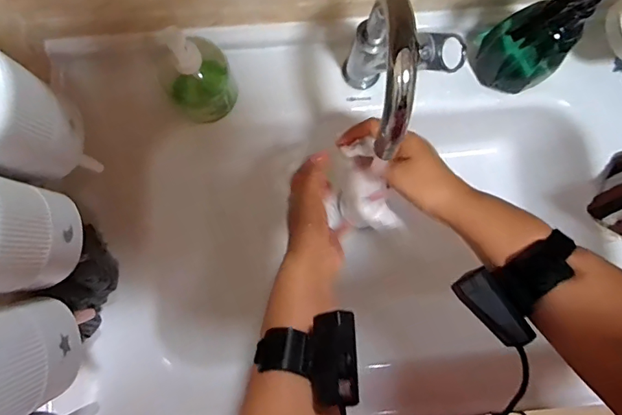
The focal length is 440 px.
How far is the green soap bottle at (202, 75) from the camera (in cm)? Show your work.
Edges: (171, 27), (207, 123)
Physical size ≈ 11.7 cm
Apparent size = √((207 - 171)² + (123 - 27)²) = 103 px
Depth = focal length × physical size / apparent size = 440 × 11.7 / 103 = 50.0 cm
